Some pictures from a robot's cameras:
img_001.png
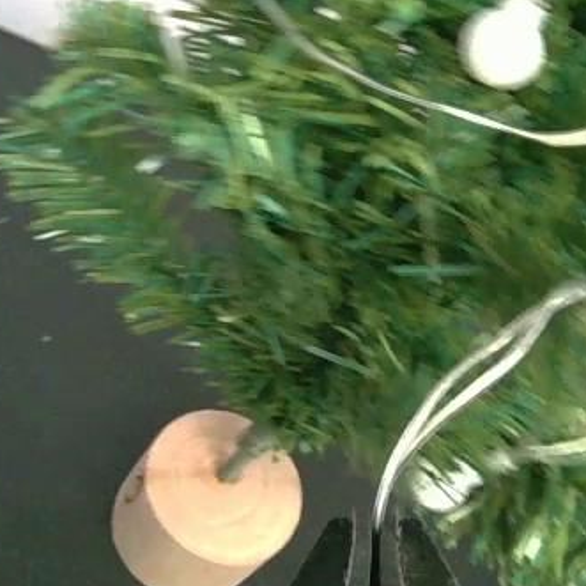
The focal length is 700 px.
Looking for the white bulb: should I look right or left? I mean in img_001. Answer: right
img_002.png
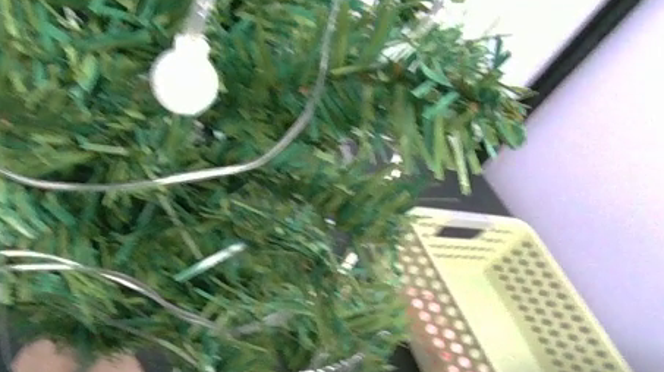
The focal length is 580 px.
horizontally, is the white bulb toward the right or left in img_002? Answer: left
